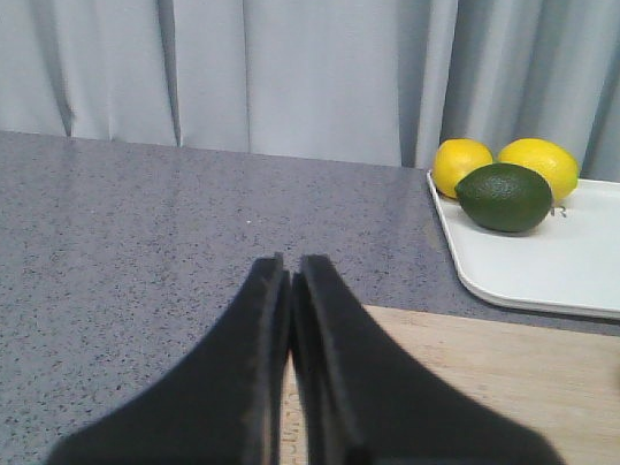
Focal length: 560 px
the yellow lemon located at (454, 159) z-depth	58.9 cm
